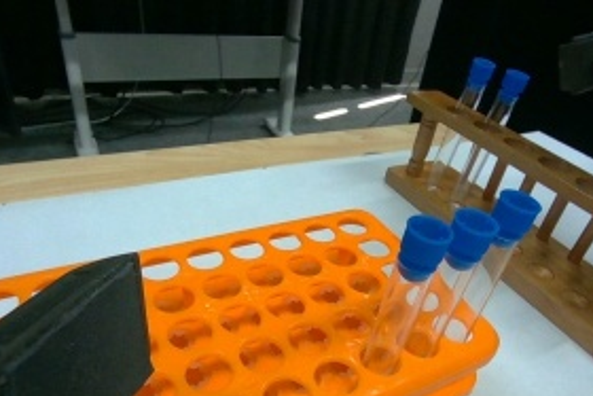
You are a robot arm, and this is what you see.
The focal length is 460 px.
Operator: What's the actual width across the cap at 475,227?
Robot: 0.014 m
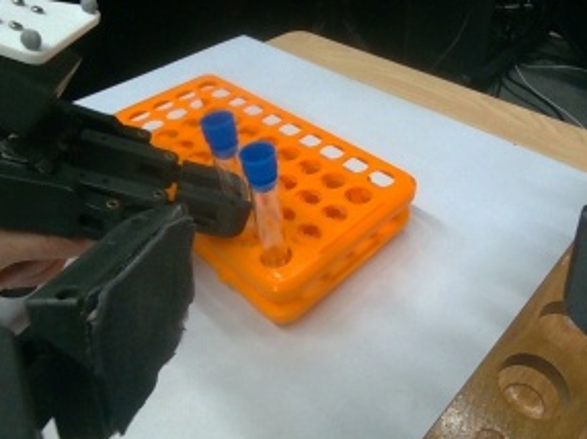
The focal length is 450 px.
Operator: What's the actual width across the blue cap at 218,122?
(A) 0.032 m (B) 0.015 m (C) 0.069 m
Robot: (B)
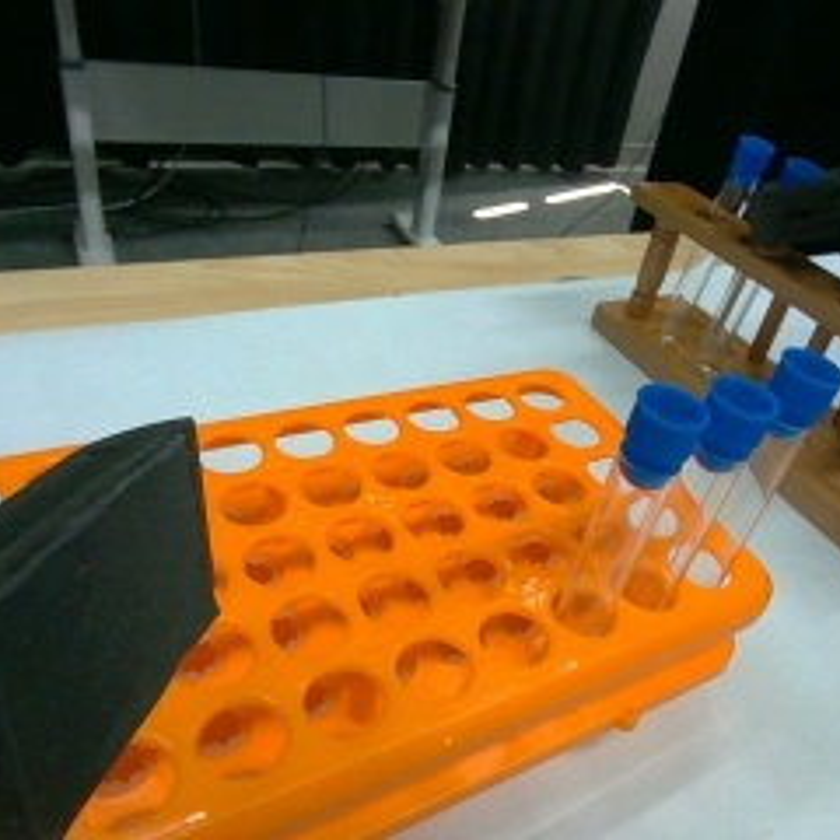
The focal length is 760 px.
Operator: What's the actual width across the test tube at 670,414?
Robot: 0.014 m
